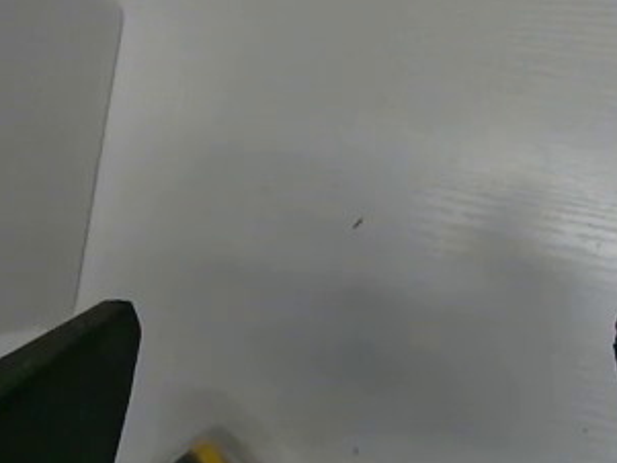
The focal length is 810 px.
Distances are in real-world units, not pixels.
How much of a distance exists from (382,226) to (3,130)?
0.145m

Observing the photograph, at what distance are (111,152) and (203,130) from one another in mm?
43

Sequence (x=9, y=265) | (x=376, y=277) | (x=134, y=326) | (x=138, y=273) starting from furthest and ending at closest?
(x=138, y=273), (x=376, y=277), (x=9, y=265), (x=134, y=326)

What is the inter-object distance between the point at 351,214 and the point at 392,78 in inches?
2.28

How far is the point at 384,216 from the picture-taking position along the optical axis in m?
0.329

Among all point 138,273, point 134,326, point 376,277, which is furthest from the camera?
point 138,273

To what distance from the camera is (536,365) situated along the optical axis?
314 mm

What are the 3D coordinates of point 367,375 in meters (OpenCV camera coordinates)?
(0.025, 0.059, 0.330)

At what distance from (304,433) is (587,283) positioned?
13.0 cm

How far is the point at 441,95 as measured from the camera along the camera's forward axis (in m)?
0.323

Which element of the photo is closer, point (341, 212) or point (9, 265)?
point (9, 265)

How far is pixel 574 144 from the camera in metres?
0.311

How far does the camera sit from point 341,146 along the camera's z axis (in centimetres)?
33.3

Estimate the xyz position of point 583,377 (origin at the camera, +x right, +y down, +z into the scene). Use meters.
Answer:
(0.108, 0.058, 0.310)

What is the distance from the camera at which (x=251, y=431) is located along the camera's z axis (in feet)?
1.122

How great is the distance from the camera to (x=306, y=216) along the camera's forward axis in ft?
1.105

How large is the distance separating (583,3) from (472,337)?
0.141m

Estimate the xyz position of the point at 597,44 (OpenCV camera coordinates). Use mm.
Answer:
(115, -75, 308)

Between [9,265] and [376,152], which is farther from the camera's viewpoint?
[376,152]

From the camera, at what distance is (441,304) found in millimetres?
323

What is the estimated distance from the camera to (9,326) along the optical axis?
314mm

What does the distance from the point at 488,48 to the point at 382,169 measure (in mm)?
65
